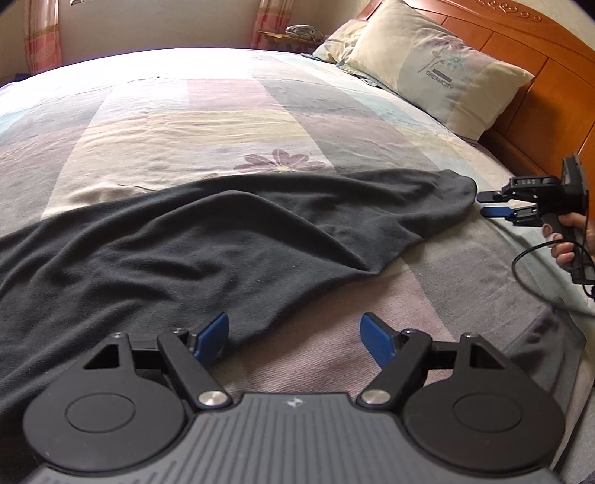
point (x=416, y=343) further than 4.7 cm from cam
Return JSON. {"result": true}
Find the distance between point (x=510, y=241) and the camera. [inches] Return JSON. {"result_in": 13.6}
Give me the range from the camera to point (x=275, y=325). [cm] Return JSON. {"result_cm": 18.0}
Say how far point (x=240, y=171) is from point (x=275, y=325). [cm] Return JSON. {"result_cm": 19.1}
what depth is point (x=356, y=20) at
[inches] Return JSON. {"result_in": 44.3}
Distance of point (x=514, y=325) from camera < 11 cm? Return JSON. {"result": false}
